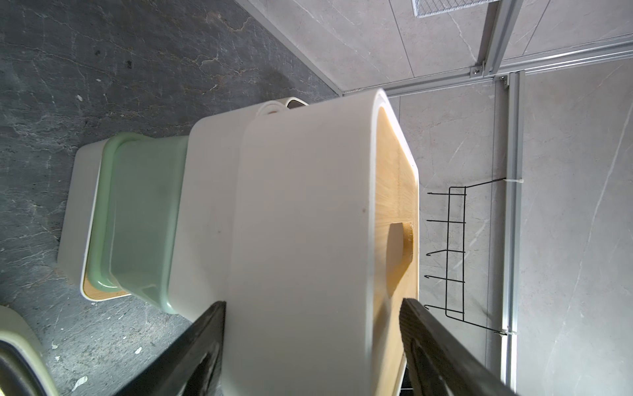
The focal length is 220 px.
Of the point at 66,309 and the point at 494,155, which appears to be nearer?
the point at 66,309

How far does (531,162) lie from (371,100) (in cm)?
71.8

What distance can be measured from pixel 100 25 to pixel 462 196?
0.79 metres

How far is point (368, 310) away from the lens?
6.6cm

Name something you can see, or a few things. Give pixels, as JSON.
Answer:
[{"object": "bamboo lid", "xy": [394, 191]}]

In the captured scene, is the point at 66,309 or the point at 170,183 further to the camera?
the point at 66,309

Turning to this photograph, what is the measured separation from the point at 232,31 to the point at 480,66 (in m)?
0.63

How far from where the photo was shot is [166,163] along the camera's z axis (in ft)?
0.46

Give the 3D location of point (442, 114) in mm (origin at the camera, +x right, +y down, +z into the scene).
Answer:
(385, -212, 670)

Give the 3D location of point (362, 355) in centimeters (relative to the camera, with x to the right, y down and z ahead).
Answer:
(1.4, 4.5, 6.5)

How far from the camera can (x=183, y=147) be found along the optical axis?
0.444 ft

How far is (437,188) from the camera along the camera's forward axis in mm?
670

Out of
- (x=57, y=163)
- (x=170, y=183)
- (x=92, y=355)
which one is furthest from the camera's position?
(x=92, y=355)

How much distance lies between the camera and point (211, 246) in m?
0.11

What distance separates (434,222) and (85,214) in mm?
737

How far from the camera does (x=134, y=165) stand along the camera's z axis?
16.2cm

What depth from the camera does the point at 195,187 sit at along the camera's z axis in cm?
12.2

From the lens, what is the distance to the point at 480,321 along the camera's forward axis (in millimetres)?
599
